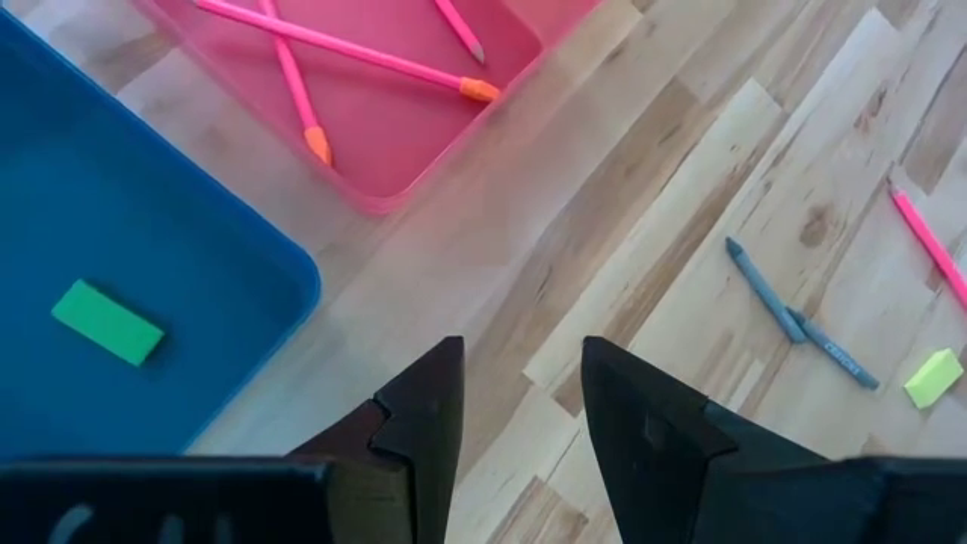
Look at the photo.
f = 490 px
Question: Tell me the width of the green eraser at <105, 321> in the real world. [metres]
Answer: 0.021 m

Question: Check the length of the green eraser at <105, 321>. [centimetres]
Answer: 4.8 cm

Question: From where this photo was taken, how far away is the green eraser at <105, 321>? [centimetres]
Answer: 23.6 cm

